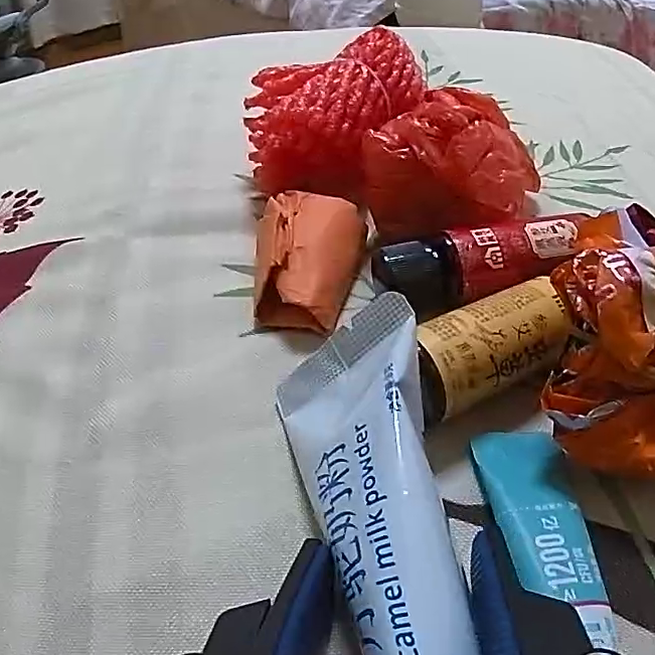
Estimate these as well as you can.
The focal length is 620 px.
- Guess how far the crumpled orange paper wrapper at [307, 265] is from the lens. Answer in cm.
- 16.9 cm
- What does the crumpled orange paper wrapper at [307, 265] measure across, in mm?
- 32 mm
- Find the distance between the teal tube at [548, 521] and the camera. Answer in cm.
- 13.0 cm
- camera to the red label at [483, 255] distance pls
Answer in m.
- 0.167 m
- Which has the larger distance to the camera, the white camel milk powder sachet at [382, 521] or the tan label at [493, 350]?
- The tan label
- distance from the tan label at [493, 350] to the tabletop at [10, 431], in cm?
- 12.9 cm
